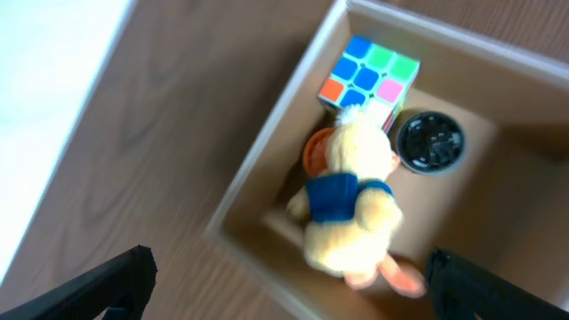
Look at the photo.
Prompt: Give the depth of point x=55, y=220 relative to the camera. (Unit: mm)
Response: Looks like 392 mm.

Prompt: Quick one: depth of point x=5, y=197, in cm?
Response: 36 cm from the camera.

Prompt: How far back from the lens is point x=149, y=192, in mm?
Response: Approximately 347 mm.

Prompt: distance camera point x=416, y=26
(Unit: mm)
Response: That's 179 mm.

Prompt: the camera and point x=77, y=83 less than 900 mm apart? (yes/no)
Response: yes

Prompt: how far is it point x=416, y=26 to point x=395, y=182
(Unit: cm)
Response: Just about 13 cm.

